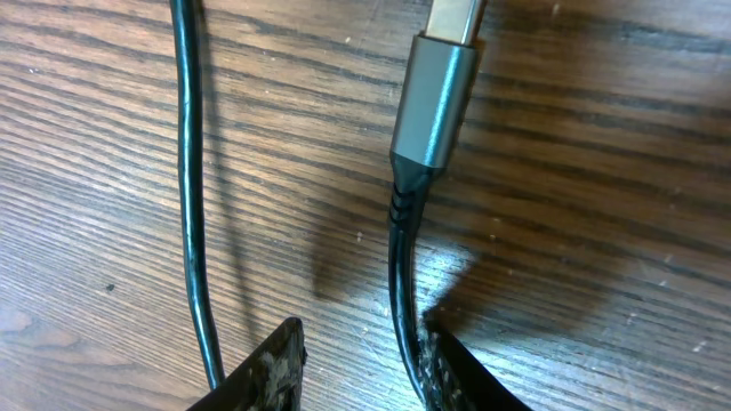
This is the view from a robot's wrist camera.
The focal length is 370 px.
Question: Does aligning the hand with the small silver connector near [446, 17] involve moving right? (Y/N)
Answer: Y

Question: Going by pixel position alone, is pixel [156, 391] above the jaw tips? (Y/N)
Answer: N.

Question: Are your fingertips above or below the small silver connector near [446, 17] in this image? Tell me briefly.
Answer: The fingertips appear below the small silver connector near [446, 17] in the image.

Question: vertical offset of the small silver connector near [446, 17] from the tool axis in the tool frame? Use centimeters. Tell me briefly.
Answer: Approximately 7.3 centimetres up.

